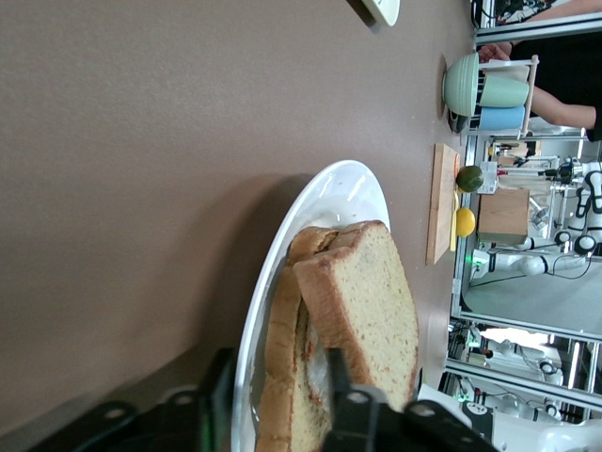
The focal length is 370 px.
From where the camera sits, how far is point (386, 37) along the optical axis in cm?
36.7

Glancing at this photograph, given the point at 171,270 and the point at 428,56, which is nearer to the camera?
the point at 171,270

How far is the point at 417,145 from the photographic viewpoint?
0.546 meters

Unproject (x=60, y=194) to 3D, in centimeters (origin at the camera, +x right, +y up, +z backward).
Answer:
(-7.1, 1.0, -10.6)

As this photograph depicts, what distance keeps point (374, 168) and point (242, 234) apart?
0.736ft

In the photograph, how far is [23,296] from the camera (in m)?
0.099

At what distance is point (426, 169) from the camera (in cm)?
63.7

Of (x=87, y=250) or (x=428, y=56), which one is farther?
(x=428, y=56)

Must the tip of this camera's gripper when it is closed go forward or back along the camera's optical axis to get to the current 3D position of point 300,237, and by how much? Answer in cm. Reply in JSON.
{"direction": "forward", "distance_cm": 4.3}

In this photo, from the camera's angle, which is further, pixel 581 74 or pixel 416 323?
pixel 581 74

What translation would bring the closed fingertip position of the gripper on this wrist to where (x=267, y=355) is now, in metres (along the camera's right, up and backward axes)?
(-0.007, 0.002, -0.010)

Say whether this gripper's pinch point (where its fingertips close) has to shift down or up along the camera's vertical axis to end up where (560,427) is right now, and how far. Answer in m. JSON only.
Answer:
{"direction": "down", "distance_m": 0.303}

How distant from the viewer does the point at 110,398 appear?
4.96 inches

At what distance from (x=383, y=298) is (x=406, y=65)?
345mm

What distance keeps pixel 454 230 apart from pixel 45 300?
3.305ft

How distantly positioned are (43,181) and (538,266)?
2.718 m

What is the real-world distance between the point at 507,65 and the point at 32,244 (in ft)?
3.731

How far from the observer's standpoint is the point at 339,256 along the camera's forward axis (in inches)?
6.98

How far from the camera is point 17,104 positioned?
0.310ft

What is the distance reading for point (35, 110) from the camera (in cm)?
9.8

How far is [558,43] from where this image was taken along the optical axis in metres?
1.232

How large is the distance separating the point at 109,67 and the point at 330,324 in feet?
0.429

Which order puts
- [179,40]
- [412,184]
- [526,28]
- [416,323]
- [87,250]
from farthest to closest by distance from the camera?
1. [526,28]
2. [412,184]
3. [416,323]
4. [179,40]
5. [87,250]

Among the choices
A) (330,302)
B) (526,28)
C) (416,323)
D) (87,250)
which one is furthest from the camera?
(526,28)

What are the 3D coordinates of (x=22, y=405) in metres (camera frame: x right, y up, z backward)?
(-0.079, -0.049, -0.102)

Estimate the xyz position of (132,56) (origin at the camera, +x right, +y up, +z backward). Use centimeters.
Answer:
(-5.8, 5.8, -12.2)

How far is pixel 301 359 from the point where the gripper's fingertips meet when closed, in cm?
1.7
